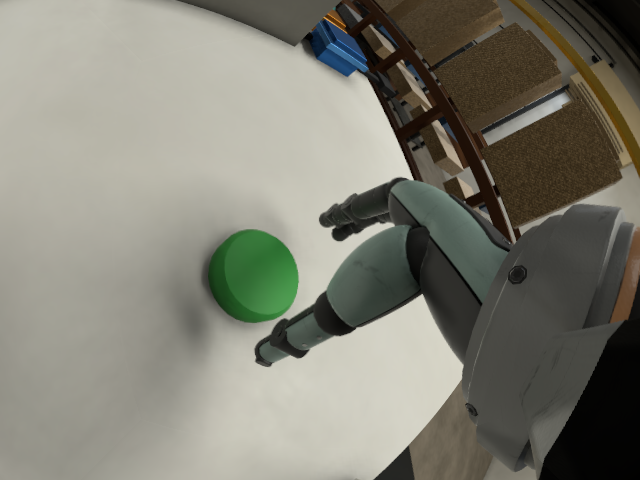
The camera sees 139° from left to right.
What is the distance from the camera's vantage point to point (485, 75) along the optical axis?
2.889 ft

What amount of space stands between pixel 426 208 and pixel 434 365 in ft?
1.035

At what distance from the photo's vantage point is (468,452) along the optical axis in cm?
179.6

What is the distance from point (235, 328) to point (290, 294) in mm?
44

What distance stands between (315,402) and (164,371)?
0.377 feet

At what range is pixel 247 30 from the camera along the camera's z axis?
11.45 inches

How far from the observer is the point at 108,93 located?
0.455 feet

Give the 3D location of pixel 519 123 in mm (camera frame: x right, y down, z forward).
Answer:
(2896, -1691, 2813)

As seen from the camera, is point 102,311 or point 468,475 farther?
point 468,475

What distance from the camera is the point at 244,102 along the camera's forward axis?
0.238m

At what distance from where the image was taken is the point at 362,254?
0.083 m

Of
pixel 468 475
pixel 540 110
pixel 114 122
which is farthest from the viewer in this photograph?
pixel 540 110

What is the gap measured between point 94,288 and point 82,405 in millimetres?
67

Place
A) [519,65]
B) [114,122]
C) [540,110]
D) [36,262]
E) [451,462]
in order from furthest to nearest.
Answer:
[540,110], [451,462], [519,65], [114,122], [36,262]

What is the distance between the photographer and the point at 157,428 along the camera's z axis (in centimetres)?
10.2

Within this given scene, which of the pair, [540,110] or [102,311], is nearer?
[102,311]

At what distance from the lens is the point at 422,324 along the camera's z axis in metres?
0.319

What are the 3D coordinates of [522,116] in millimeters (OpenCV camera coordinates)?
(2947, -1797, 2761)

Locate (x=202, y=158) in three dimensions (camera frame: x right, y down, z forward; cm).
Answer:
(-9.2, -6.4, 18.6)

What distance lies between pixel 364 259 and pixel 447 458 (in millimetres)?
2593

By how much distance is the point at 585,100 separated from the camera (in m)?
1.771

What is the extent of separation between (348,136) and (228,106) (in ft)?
0.608
